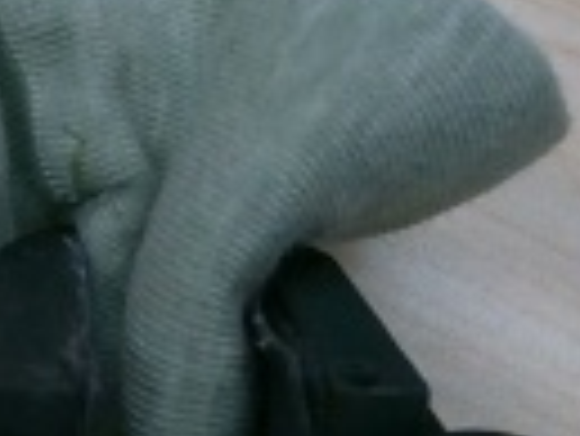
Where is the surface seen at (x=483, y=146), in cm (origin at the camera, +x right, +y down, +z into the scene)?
(1.8, -0.7, 10.0)

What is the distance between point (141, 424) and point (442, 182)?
3.7cm

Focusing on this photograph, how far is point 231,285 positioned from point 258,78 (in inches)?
0.79

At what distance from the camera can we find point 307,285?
95 millimetres

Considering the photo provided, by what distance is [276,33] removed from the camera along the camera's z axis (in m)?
0.095

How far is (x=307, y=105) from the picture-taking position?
92 mm

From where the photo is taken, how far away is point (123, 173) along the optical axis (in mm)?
104

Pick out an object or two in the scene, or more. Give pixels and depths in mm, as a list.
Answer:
- grey-green rolled sock [177,146]: 98 mm

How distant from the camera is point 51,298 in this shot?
8.7 cm

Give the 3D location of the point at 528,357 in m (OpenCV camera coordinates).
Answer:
(0.029, 0.018, 0.132)

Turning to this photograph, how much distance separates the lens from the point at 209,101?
9.7 centimetres

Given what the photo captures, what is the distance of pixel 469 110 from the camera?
97 mm

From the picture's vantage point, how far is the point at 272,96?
0.094 metres

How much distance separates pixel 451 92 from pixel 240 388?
3.3cm
